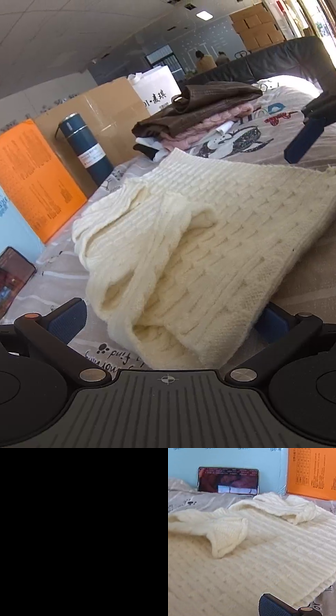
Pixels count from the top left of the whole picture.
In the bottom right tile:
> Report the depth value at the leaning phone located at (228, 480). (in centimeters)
56.3 centimeters
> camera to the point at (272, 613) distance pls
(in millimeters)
110 millimeters
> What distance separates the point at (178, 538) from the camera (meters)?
0.246 meters
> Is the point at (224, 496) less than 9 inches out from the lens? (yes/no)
no
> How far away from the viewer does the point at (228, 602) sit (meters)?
0.171 meters
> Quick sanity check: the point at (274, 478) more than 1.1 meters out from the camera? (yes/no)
no
